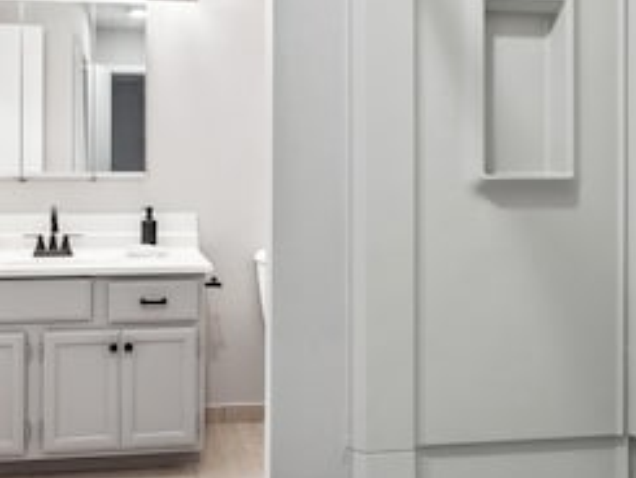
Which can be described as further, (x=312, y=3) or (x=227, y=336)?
(x=227, y=336)

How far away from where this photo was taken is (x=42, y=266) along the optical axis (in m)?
2.63

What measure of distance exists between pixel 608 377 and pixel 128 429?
6.07ft

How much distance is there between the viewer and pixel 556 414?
1575 millimetres

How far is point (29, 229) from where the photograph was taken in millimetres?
3094

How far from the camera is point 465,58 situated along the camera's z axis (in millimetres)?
1456

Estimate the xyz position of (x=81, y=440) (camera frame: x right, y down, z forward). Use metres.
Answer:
(-0.94, 0.78, 2.72)

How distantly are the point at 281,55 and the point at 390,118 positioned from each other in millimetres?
256

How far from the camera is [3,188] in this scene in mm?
3077

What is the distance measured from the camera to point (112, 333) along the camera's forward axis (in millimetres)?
2716

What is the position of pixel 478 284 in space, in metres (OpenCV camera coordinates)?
(0.32, 0.09, 1.51)

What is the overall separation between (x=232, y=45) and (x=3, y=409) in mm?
1883

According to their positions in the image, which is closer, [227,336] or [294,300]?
[294,300]

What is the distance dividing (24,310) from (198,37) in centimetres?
150

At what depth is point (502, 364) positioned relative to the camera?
60.2 inches

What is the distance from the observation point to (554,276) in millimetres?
1546

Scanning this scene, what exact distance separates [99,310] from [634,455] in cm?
188

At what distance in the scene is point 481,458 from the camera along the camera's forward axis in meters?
1.55

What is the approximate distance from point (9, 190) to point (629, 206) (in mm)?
2573

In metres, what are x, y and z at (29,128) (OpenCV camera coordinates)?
(-1.33, -0.51, 3.06)
